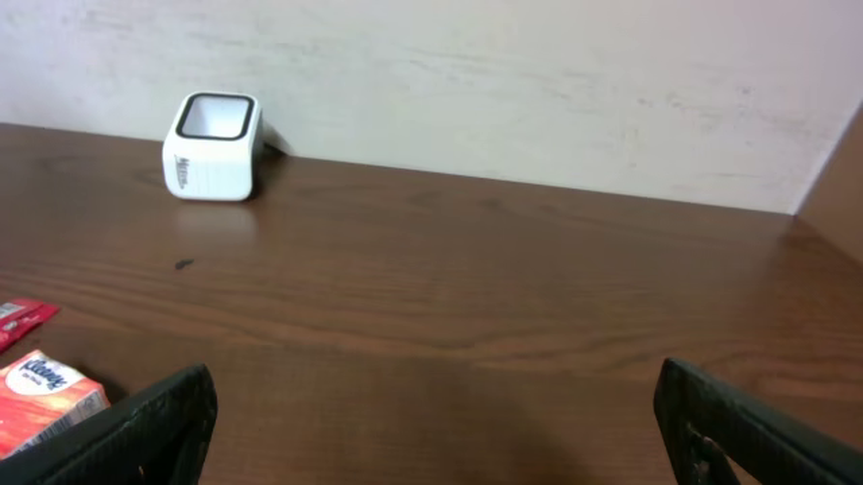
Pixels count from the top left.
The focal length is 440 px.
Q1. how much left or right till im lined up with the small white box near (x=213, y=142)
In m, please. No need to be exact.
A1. left 0.22

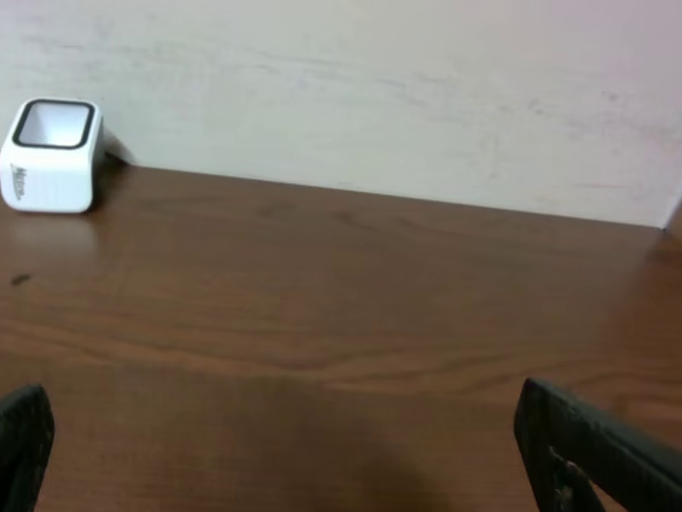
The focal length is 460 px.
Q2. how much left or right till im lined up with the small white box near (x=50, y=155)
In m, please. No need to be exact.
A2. left 0.22

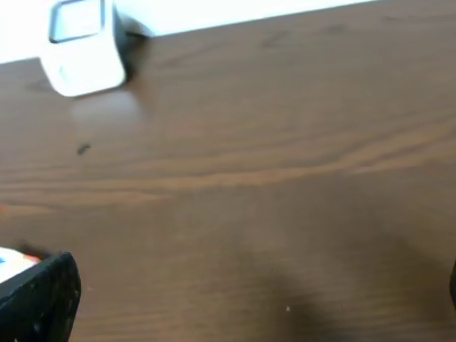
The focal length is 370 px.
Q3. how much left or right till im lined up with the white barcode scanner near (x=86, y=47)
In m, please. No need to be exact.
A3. left 0.20

